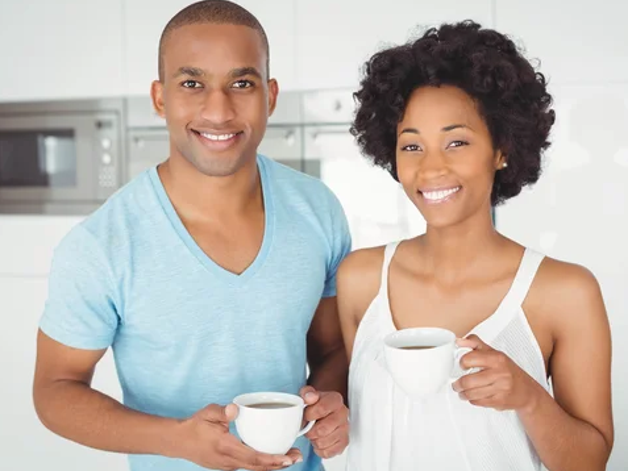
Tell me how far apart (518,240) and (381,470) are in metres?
1.42

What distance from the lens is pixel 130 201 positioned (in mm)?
1256

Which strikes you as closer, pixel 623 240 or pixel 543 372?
pixel 543 372

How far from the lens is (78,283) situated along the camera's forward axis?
3.81ft

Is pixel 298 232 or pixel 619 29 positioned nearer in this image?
pixel 298 232

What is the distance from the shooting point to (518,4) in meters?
2.35

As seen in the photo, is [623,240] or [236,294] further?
[623,240]

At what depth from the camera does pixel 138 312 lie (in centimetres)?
119

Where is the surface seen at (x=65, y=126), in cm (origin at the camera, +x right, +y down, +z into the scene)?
(-92, -40, 287)

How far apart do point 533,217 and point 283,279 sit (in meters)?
1.35

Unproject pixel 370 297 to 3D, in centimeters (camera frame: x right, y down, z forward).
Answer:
(9, 10, 125)

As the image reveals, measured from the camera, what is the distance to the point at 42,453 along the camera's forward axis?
2.91 m

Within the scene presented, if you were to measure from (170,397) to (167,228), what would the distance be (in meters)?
0.27

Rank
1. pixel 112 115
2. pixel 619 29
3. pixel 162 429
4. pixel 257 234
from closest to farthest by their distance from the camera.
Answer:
pixel 162 429, pixel 257 234, pixel 619 29, pixel 112 115

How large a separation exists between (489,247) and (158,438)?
0.57 metres

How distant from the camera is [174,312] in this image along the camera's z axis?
1.19 metres

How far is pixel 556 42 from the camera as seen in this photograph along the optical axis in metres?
2.32

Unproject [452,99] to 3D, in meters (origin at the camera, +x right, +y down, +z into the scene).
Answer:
(0.21, -0.21, 1.16)

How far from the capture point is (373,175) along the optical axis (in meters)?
2.52

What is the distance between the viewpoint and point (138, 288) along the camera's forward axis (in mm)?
1182

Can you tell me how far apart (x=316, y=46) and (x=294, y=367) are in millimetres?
1518

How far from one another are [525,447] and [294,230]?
0.50m

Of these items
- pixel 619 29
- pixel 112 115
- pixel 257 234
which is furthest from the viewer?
pixel 112 115
